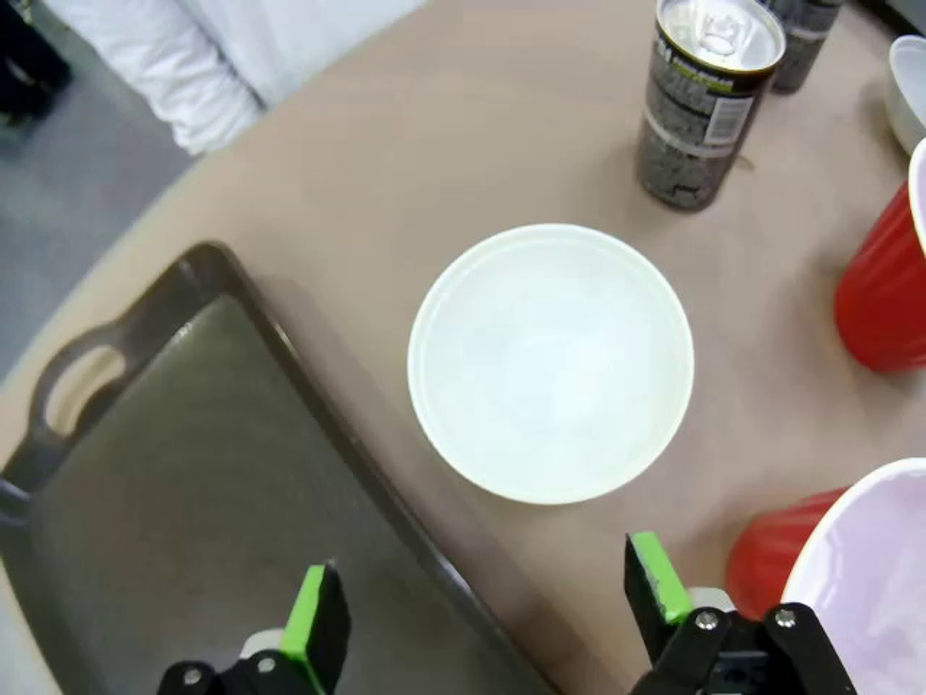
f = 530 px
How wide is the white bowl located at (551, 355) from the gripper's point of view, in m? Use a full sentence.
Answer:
A gripper closing on the white bowl located at (551, 355) needs an opening of about 0.110 metres.
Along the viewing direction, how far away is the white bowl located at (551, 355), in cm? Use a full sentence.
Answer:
From where the picture was taken, the white bowl located at (551, 355) is about 23.8 centimetres away.
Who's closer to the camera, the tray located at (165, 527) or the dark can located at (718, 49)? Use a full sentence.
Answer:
Weighing the tray located at (165, 527) against the dark can located at (718, 49) for camera distance, the nearer is the dark can.
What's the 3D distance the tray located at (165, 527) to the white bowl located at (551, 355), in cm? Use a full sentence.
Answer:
The distance from the tray located at (165, 527) to the white bowl located at (551, 355) is 23.3 centimetres.
